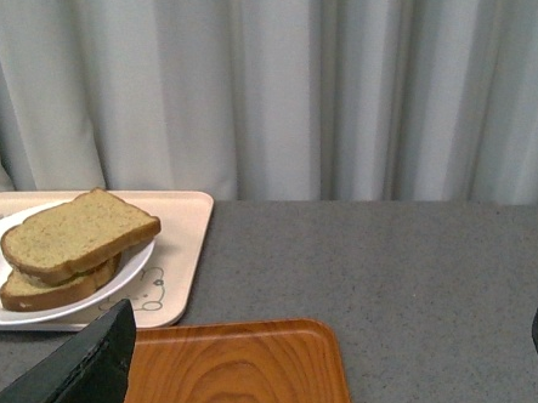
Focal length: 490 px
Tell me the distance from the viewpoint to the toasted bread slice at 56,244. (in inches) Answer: 19.0
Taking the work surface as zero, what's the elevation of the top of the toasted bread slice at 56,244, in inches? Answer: 2.9
